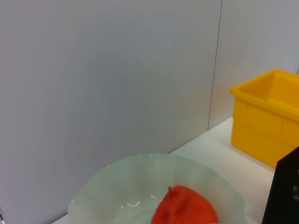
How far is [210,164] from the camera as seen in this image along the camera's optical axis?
49.5 cm

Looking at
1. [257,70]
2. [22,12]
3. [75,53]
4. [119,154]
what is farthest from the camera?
[257,70]

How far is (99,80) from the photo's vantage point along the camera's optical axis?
37.2 centimetres

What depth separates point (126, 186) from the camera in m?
0.43

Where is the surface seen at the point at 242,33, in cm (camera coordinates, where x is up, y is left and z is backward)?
(15.3, -18.4, -55.0)

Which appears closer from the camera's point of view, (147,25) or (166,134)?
(147,25)

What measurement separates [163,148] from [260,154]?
0.17 meters

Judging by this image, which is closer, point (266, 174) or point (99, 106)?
point (99, 106)

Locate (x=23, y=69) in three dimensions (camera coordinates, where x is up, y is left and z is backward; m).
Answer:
(0.047, 0.130, -0.304)

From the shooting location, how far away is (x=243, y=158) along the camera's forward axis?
509 millimetres

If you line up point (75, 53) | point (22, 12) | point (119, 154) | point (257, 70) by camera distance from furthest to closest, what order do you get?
point (257, 70), point (119, 154), point (75, 53), point (22, 12)

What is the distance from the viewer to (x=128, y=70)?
0.40 metres

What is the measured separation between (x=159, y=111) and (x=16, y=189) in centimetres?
24.0

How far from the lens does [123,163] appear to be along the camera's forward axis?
1.430 feet

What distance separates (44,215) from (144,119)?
199mm

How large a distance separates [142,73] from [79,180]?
18.2 centimetres

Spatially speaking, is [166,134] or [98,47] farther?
[166,134]

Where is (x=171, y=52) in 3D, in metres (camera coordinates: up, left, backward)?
(0.094, -0.039, -0.439)

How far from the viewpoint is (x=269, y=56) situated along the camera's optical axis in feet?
2.16

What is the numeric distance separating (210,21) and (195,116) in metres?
0.18

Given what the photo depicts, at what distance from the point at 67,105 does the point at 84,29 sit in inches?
3.72

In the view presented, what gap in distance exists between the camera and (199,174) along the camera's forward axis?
0.41 m

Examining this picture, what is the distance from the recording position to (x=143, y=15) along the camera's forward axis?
37.8cm
